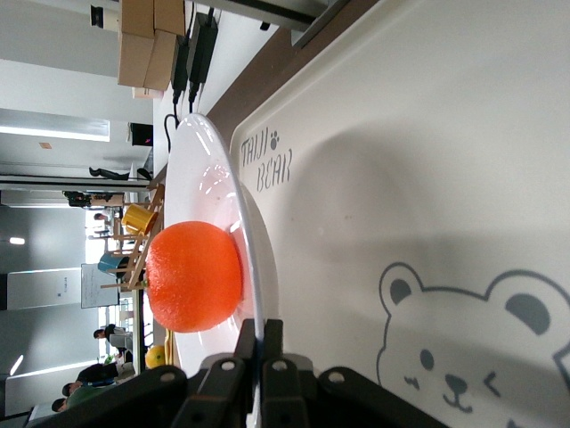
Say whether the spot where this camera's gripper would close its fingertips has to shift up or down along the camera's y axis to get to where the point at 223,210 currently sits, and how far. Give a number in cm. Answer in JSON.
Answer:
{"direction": "up", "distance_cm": 6.3}

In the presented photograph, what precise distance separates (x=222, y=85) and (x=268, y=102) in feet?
0.757

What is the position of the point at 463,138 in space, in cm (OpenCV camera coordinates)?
(8.5, -3.7, 16.4)

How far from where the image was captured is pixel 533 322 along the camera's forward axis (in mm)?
137

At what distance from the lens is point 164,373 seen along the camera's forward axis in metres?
0.110

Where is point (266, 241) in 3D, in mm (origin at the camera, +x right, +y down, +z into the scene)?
(-10, 12, 167)

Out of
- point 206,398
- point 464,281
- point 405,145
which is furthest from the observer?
point 405,145

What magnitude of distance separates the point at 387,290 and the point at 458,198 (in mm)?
71

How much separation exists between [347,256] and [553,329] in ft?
0.420

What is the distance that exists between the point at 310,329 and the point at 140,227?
2.466ft

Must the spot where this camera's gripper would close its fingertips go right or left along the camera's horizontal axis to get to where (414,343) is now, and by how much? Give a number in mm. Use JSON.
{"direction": "right", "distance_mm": 81}

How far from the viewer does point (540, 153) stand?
13.5 centimetres

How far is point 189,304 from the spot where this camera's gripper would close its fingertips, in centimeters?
5.1

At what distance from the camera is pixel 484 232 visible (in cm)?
15.5

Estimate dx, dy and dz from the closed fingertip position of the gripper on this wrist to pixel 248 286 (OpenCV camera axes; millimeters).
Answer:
(-12, -18, 39)

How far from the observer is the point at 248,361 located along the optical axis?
126 millimetres

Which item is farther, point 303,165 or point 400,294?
point 303,165

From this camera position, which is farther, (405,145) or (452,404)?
(405,145)

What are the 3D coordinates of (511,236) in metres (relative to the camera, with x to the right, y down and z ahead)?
(0.095, 0.009, 0.144)

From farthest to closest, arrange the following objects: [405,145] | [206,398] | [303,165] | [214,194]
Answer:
[303,165] > [214,194] > [405,145] > [206,398]

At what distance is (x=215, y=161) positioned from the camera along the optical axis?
0.709 feet

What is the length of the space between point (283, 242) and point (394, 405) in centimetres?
23.6

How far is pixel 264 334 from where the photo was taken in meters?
0.141

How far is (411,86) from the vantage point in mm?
192

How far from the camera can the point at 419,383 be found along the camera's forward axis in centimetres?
18.7

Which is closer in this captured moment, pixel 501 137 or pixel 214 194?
pixel 501 137

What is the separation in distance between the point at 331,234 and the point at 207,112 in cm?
44.1
